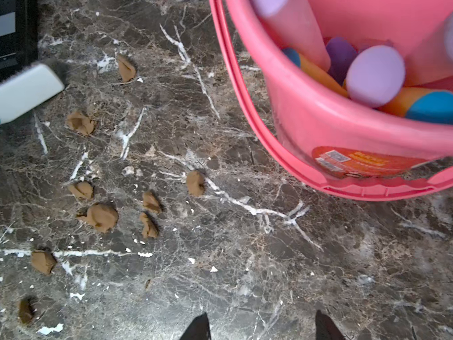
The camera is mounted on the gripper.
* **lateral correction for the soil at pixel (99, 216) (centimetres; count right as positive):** -19.0
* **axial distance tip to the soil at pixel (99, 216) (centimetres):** 16.5
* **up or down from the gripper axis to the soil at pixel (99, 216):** down
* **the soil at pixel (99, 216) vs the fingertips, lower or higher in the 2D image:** higher
